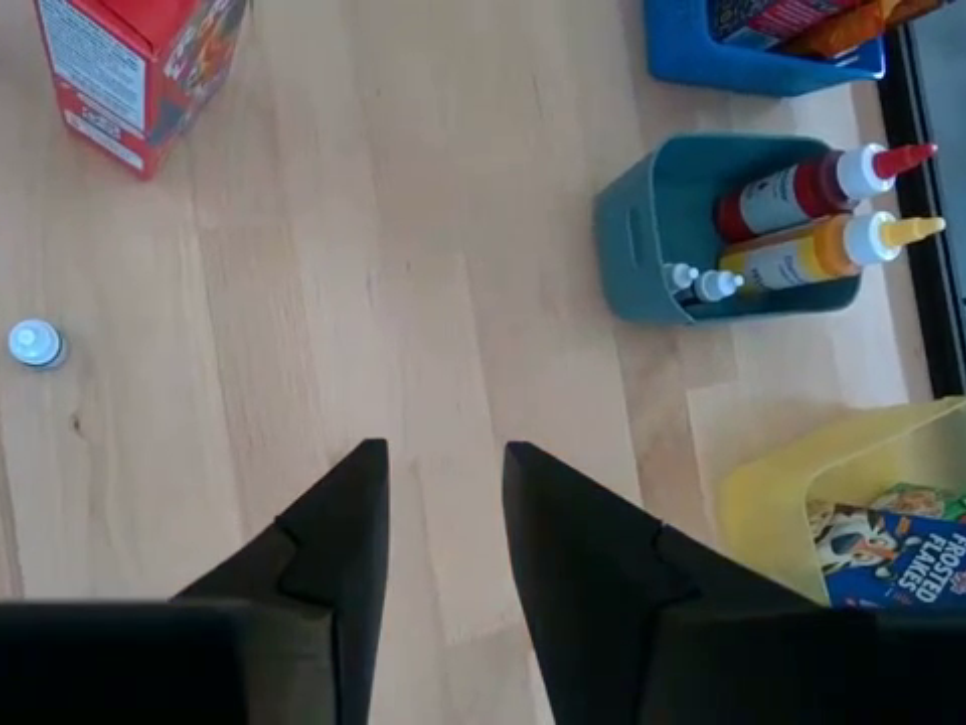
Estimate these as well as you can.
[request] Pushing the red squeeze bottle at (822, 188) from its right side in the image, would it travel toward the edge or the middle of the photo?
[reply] the middle
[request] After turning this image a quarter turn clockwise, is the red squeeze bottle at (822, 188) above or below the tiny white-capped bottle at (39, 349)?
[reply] below
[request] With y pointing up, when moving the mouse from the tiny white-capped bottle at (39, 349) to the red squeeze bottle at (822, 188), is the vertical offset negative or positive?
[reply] positive
